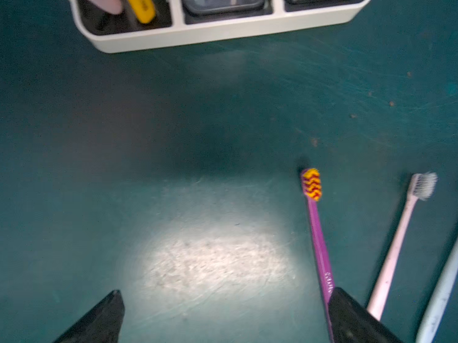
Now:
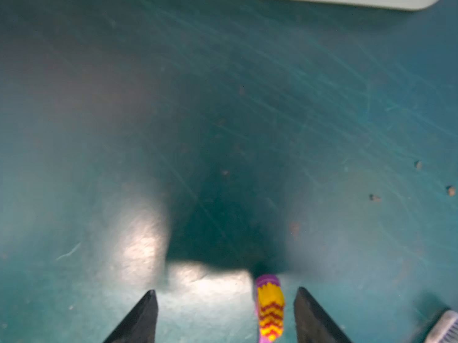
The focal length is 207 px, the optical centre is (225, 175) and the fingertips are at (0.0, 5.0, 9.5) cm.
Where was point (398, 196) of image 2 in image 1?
[364, 112]
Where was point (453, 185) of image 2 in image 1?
[391, 100]
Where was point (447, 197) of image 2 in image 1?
[390, 107]
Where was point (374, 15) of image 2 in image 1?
[327, 29]
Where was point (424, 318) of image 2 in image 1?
[402, 183]
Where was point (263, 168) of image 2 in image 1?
[291, 112]
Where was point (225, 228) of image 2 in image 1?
[277, 149]
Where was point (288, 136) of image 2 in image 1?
[300, 93]
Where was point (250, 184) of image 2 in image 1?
[286, 122]
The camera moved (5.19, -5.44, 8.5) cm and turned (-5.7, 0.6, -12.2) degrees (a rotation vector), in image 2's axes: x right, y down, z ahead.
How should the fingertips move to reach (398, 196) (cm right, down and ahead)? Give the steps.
Match in image 1: (364, 112)
Lens distortion: small, but non-square pixels can throw off triangulation
Estimated depth ≈ 10.1 cm
Right of the camera = (x - centre x) × depth / focal length = (398 - 225) × 10.1 / 207 = 8.4 cm
Down from the camera = (y - centre y) × depth / focal length = (196 - 175) × 10.1 / 207 = 1.0 cm
Offset = (right, down, depth) - fingertips = (8.4, 1.0, 10.1) - (0.0, 5.0, 9.5) = (8.4, -4.0, 0.6) cm
If I closed now, would that point be between the fingertips? no
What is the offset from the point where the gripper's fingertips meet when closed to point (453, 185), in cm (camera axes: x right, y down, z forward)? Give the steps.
Match in image 1: (391, 100)
Lens distortion: small, but non-square pixels can throw off triangulation
Estimated depth ≈ 10.1 cm
Right of the camera = (x - centre x) × depth / focal length = (453 - 225) × 10.1 / 207 = 11.1 cm
Down from the camera = (y - centre y) × depth / focal length = (185 - 175) × 10.1 / 207 = 0.5 cm
Offset = (right, down, depth) - fingertips = (11.1, 0.5, 10.1) - (0.0, 5.0, 9.5) = (11.1, -4.5, 0.6) cm
If I closed now, would that point be between the fingertips? no
